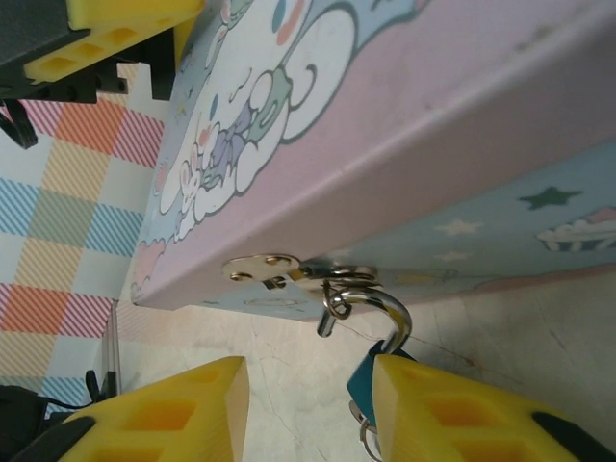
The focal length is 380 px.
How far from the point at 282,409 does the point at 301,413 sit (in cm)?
1.5

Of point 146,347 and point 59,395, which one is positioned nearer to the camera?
point 146,347

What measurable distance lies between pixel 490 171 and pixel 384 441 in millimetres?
67

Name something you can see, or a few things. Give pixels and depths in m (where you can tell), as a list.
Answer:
- brass-coloured hasp [266, 269]: 0.083 m
- padlock [362, 380]: 0.106 m
- small wire ring [363, 429]

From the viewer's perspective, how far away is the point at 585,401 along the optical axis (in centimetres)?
8.0

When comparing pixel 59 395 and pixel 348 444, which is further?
pixel 59 395

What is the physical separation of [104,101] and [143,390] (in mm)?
690

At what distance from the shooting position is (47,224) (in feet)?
2.11

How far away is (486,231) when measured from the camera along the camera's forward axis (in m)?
0.07

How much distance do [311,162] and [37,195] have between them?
726 millimetres

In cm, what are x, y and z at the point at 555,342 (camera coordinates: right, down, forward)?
(5.8, 2.5, 8.7)

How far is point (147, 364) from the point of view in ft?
1.28

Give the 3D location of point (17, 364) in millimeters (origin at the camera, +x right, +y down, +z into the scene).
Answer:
(-515, 238, 675)

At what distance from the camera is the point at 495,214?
0.06 m

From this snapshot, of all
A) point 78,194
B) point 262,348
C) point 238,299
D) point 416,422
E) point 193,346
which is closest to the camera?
point 416,422

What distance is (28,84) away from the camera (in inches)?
5.03

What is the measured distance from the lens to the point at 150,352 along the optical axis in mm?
391

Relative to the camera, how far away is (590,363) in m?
0.08
